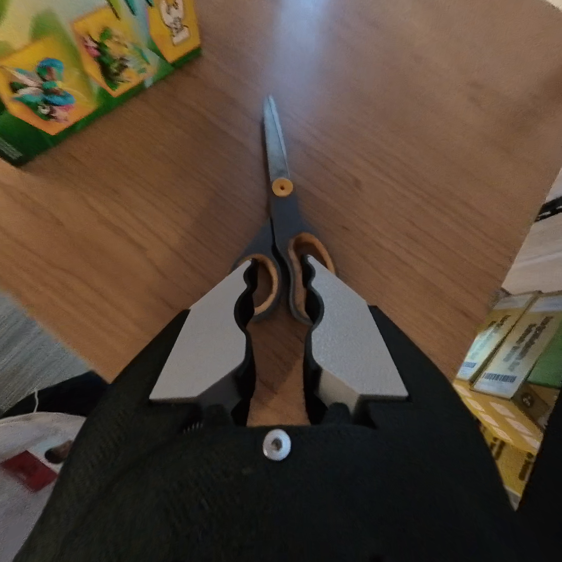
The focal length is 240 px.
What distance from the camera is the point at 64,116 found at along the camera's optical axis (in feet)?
0.597

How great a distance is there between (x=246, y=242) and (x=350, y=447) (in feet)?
0.522

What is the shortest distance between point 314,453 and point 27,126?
0.880 feet

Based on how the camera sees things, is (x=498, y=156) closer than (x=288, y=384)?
No

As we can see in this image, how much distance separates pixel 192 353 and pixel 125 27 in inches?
9.63

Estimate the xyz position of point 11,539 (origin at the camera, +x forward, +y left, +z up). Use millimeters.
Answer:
(208, 238, -228)

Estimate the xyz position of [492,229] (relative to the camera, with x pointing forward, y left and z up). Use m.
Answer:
(0.211, -0.189, 0.047)

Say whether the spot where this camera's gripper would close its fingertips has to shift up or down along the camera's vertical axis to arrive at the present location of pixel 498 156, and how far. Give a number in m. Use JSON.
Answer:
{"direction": "up", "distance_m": 0.108}

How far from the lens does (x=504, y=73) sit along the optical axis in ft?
0.840

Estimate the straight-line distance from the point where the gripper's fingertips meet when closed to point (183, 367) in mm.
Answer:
95

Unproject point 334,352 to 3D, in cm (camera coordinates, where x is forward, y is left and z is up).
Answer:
(7.6, -1.7, -2.3)

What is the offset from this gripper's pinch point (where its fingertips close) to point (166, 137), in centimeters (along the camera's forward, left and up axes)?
(5.0, 9.7, 11.1)

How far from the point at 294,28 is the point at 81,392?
74.8 centimetres

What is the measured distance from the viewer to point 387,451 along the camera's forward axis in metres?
0.049

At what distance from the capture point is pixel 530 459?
1.431 feet

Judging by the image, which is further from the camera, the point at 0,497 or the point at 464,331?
the point at 0,497

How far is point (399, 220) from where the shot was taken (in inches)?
8.07

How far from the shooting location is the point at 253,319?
0.561 feet

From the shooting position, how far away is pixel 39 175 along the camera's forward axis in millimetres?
184

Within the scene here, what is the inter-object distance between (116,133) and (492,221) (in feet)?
1.108

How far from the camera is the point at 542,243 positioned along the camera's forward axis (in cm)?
52.1

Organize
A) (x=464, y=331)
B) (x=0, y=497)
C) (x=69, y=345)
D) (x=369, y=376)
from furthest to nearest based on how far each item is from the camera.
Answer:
(x=0, y=497) → (x=464, y=331) → (x=69, y=345) → (x=369, y=376)

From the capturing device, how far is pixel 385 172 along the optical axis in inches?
8.47

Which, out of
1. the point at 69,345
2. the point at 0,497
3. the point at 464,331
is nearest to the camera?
the point at 69,345

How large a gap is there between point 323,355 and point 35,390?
1720 millimetres

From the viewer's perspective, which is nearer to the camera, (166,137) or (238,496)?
(238,496)

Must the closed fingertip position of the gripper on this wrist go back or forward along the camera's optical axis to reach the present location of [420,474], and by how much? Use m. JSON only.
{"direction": "back", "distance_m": 0.107}
